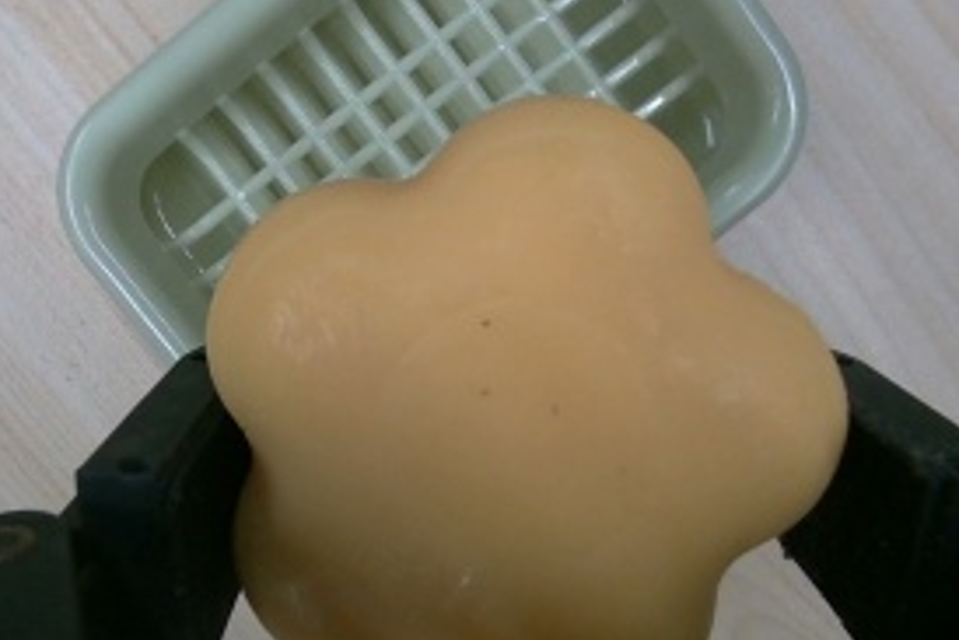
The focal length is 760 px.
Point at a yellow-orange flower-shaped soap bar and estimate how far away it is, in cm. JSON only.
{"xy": [533, 400], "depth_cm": 6.8}
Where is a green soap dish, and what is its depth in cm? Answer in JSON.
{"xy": [404, 22], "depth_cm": 14.9}
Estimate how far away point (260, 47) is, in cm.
13.8
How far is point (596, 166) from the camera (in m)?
0.07
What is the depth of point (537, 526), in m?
0.07
